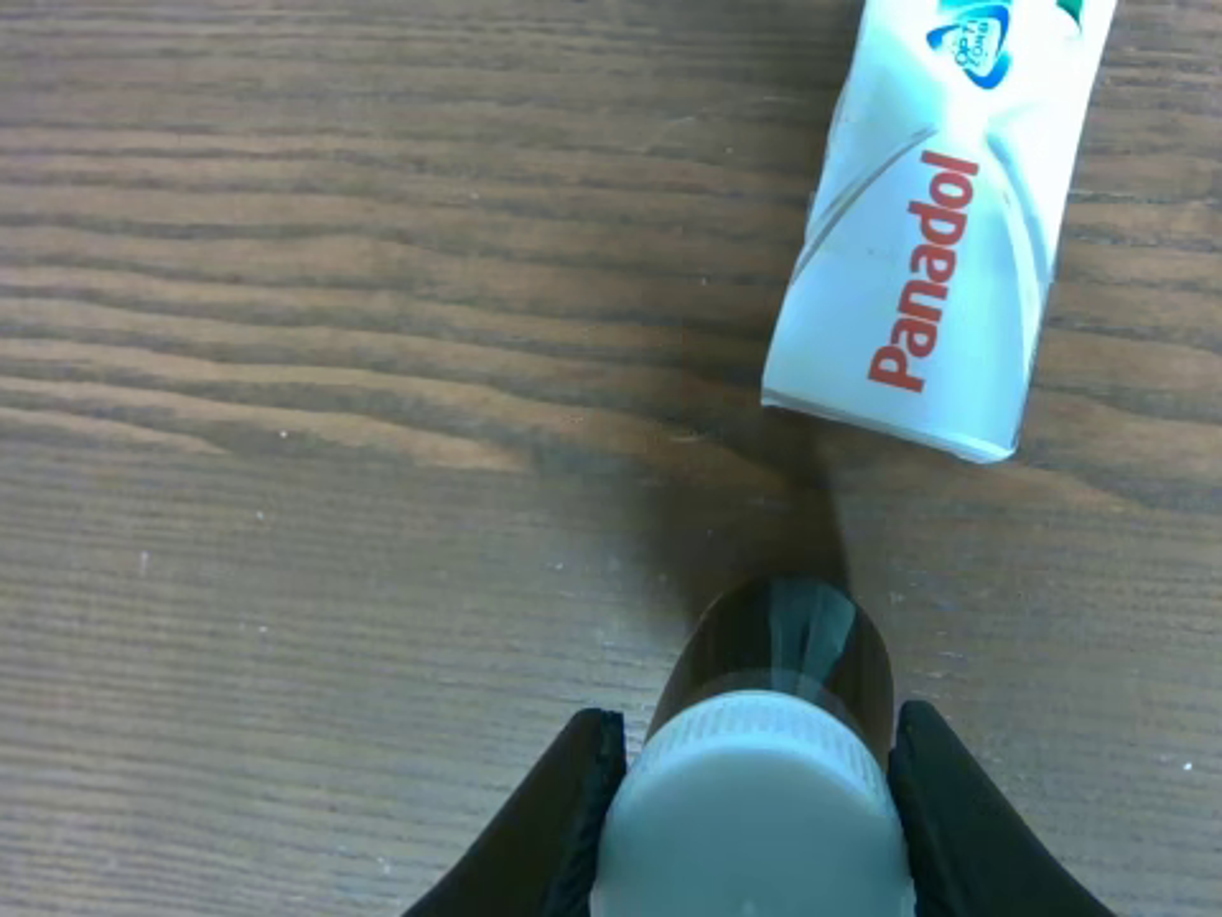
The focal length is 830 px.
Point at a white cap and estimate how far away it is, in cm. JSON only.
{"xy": [754, 831], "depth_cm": 7.3}
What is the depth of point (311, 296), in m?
0.202
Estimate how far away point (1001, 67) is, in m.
0.163
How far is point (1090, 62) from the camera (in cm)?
16.5
